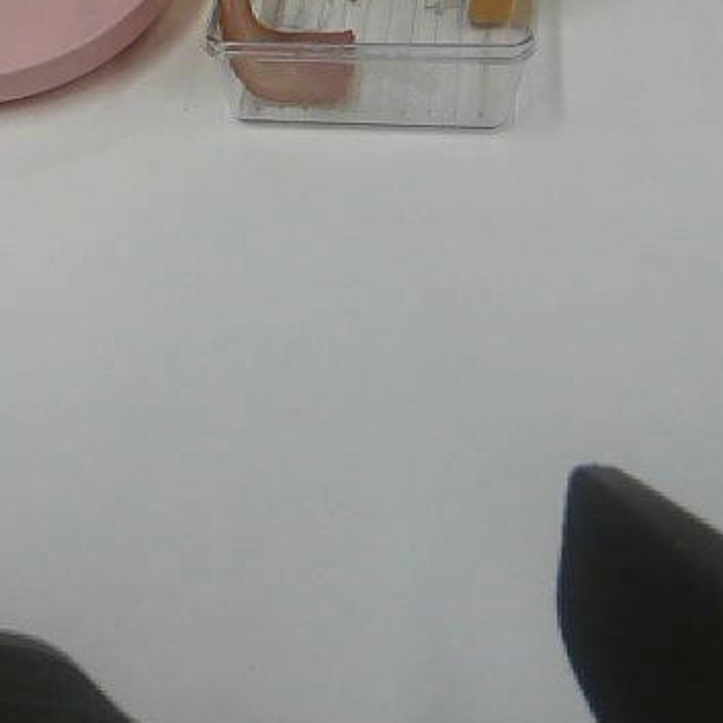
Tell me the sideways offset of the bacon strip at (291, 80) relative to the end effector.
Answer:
right 4.0 cm
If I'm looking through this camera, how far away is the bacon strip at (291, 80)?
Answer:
about 43.5 cm
